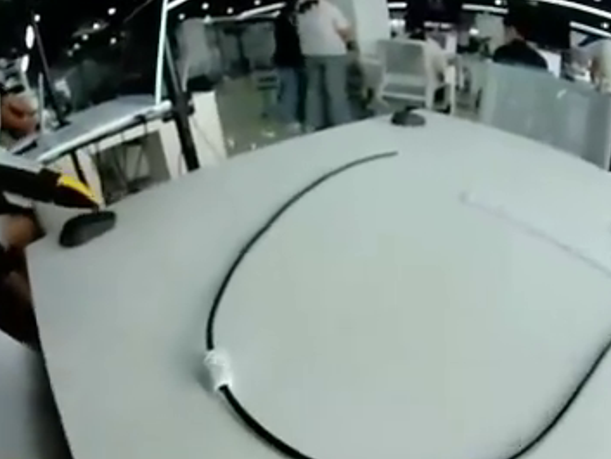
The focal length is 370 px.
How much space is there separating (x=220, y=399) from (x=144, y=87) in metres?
0.639

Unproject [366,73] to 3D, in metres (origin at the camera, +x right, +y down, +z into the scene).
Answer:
(0.606, -1.450, 3.169)

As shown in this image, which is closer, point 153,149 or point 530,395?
point 530,395

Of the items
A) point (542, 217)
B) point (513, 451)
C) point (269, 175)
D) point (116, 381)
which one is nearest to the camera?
point (513, 451)

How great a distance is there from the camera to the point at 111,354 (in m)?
0.285

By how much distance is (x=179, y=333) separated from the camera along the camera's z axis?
30.7 centimetres

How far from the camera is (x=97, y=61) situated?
12.564 ft

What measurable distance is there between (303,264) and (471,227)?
0.781ft

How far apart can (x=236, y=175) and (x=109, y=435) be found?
0.522 meters

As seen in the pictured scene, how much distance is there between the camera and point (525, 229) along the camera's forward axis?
1.487 ft

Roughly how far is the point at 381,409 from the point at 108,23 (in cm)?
516.1

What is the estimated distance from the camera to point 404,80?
281.8 cm

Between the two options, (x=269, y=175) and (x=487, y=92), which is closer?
(x=269, y=175)

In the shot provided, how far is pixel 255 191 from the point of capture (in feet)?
1.940

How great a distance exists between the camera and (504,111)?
3.251ft

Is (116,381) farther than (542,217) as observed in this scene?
No

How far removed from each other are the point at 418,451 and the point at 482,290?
0.196 m

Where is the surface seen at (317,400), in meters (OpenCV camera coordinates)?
(0.012, 0.121, 0.241)

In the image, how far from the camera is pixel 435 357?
0.891 feet

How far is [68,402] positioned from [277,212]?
355 millimetres

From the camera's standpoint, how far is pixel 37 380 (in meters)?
0.269

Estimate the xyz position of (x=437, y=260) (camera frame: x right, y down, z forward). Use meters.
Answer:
(0.148, 0.030, 0.392)

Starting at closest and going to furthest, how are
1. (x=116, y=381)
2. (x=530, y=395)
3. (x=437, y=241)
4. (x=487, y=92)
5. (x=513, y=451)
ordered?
(x=513, y=451), (x=530, y=395), (x=116, y=381), (x=437, y=241), (x=487, y=92)
